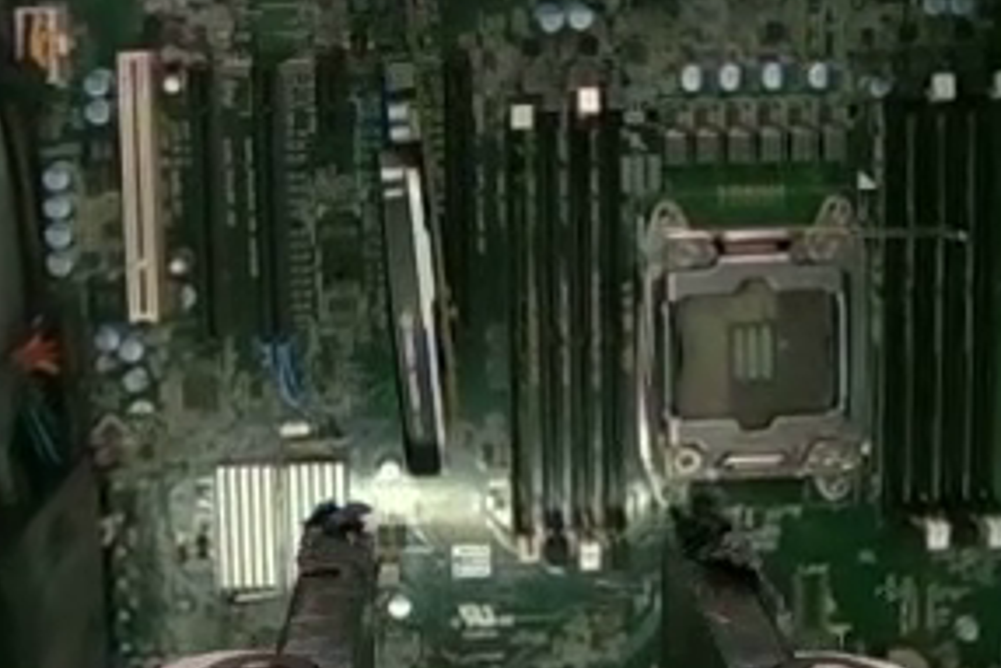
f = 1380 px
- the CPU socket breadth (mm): 74
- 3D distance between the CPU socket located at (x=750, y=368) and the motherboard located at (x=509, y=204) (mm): 98
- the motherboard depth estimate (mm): 449
